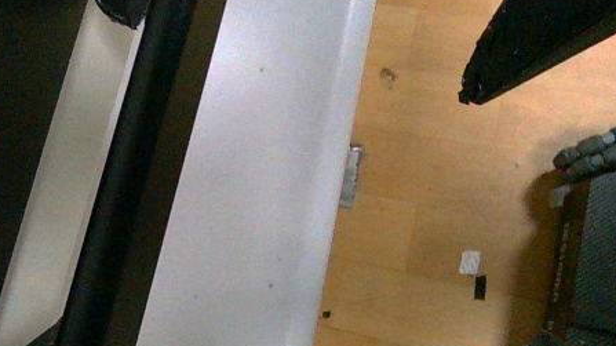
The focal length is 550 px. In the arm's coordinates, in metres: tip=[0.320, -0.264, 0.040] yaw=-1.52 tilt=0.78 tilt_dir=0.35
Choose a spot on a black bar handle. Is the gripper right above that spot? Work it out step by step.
Black bar handle: pixel (110, 258)
Going straight down, the gripper lands at: (382, 329)
Error right in the picture ≈ -0.021 m
Error up in the picture ≈ 0.008 m
Picture right, in the arm's axes = (cos(yaw), sin(yaw)) = (cos(-1.52), sin(-1.52)) = (0.051, -0.999)
Picture up, in the arm's axes = (-sin(yaw), cos(yaw)) = (0.999, 0.051)
Move = error right × picture right + error up × picture up = -0.021 × (0.051, -0.999) + 0.008 × (0.999, 0.051) = (0.007, 0.021) m
New position = tip + move = (0.320, -0.264) + (0.007, 0.021) = (0.327, -0.243) m
Distance to move = √(0.007² + 0.021²) = 0.022 m
Lined up (within 0.02 m)? 0.022 ≥ 0.02, so no
